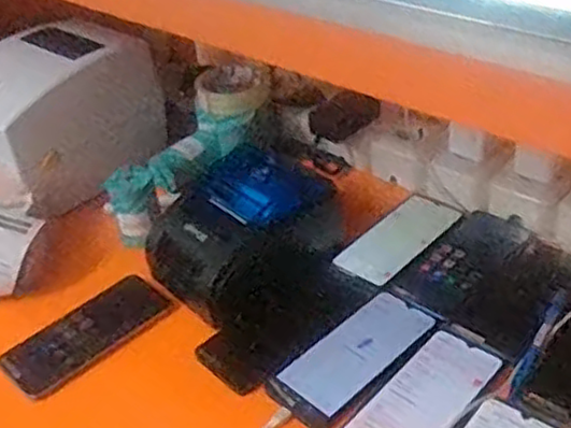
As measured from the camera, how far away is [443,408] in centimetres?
60.7

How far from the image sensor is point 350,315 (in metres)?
0.716

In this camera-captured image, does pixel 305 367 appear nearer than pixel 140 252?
Yes

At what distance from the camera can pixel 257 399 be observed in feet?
2.188

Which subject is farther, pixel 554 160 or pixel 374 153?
pixel 374 153

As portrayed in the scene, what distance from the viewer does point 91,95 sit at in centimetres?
86.8

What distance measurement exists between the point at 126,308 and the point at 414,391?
31.5 centimetres

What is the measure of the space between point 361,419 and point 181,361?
0.191 m

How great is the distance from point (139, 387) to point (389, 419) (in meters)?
0.240

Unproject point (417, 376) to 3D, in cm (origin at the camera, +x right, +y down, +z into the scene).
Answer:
(11.4, 14.1, 64.1)

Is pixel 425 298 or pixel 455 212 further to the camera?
pixel 455 212

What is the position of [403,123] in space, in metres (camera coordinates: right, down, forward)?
(0.139, -0.107, 0.876)

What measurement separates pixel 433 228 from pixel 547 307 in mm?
157

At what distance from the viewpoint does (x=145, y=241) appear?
0.828 metres

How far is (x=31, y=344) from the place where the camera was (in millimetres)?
752

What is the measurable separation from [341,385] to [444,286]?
0.157m

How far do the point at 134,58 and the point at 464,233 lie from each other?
0.427 meters

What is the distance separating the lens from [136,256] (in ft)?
2.712

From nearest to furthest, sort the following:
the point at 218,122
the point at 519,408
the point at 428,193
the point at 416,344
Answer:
the point at 519,408 → the point at 416,344 → the point at 428,193 → the point at 218,122

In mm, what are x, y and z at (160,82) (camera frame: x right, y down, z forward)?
(-151, -160, 914)

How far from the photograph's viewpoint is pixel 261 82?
954mm

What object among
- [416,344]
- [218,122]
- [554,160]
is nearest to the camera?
[416,344]

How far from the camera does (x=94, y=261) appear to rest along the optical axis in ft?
2.700
